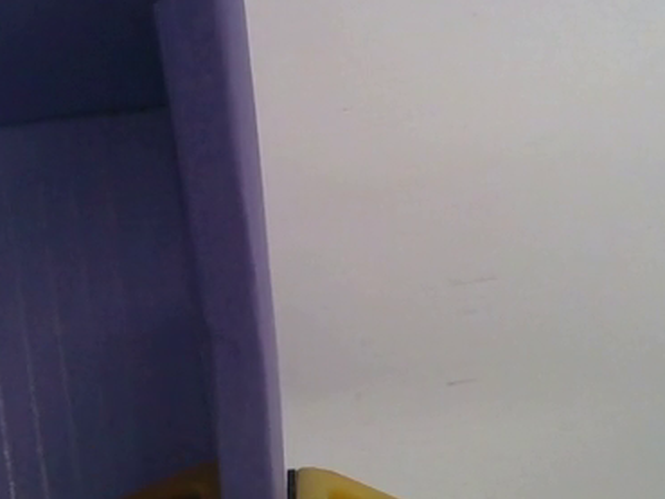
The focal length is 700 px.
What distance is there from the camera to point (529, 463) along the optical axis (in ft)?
0.696

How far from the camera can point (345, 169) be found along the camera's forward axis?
0.830 ft

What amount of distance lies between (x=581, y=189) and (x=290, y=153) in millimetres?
101

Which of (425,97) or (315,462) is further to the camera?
(425,97)

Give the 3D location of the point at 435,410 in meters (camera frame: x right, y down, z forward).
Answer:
(0.031, 0.050, 0.219)

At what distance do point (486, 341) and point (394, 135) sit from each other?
8.1 cm

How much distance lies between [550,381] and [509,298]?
29 millimetres

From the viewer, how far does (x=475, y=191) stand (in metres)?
0.247

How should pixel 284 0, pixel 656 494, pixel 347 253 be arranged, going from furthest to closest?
pixel 284 0 → pixel 347 253 → pixel 656 494

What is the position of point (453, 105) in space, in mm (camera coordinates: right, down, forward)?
(44, -53, 260)

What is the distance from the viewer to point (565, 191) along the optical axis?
0.244 meters

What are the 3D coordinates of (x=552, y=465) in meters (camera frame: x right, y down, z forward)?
(0.064, 0.064, 0.211)

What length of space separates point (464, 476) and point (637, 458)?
5.0 cm

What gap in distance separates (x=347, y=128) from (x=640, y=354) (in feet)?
0.403

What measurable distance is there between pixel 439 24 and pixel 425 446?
0.519 feet

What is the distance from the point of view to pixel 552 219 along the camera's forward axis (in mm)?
241

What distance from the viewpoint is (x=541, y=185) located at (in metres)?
0.246

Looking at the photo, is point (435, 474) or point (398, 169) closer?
point (435, 474)

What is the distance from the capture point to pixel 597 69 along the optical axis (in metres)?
0.262

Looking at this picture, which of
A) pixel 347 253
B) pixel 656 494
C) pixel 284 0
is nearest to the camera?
pixel 656 494

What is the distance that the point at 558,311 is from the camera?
9.01 inches

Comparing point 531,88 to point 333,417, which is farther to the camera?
point 531,88

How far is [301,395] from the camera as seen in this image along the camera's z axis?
0.224m
